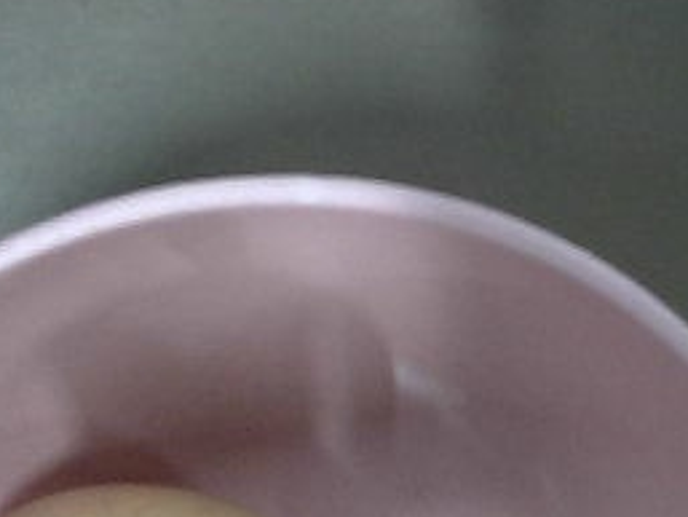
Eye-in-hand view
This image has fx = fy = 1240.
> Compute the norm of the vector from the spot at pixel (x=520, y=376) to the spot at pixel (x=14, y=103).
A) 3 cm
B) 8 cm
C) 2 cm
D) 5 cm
B
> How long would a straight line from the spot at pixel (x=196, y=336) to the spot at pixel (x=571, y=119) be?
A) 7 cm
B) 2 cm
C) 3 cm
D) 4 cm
A
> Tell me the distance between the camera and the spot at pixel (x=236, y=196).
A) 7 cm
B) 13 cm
B
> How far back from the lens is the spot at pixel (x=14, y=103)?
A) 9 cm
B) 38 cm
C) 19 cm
C
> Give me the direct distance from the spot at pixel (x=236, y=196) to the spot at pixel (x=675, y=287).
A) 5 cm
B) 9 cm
B
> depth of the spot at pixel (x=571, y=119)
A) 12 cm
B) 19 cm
B
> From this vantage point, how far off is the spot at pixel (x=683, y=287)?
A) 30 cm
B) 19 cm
B
